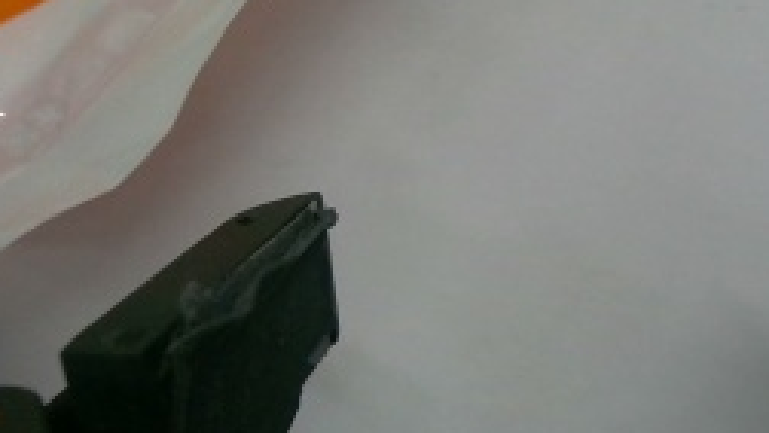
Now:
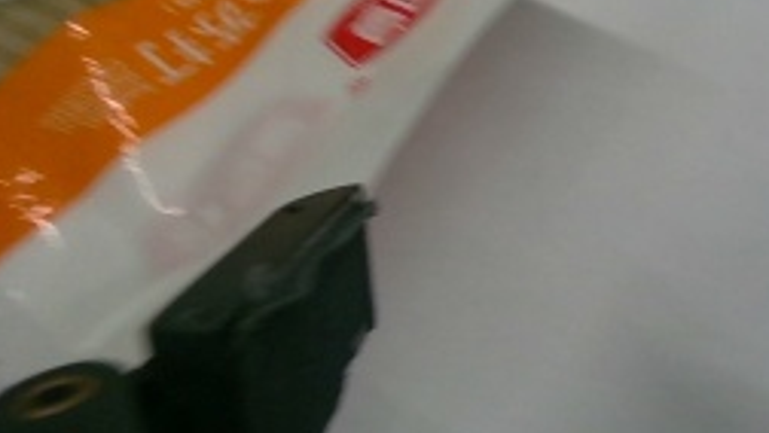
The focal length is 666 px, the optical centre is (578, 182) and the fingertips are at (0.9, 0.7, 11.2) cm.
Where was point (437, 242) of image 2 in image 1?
[326, 150]
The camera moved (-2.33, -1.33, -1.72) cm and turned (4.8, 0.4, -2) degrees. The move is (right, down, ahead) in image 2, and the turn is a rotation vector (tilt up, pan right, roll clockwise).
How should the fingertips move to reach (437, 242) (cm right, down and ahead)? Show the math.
Same point in image 1: (326, 150)
Lens distortion: small
Corrected for the turn = (326, 150) rotated by (-4.8, -0.4, 2) degrees = (321, 197)
Disparity in x = 321 - 437 = -116 px
Pixels from centre = 321 - 578 = -257 px
Depth = (focal length × move right - pixels from centre × move ahead) / disparity = (666 × (-2.33) - (-257) × (-1.72)) / (-116) = (-1551.78 - 442.04) / (-116) = -1993.82 / (-116) = 17.2 cm
Right of the camera = (x - centre x) × depth / focal length = (437 - 578) × 17.2 / 666 = -3.6 cm
Down from the camera = (y - centre y) × depth / focal length = (242 - 182) × 17.2 / 666 = 1.5 cm
From the fingertips = (right, down, depth) - fingertips = (-3.6, 1.5, 17.2) - (0.9, 0.7, 11.2) = (-4.5, 0.8, 6.0) cm
If I closed now, would that point be between the fingertips? no
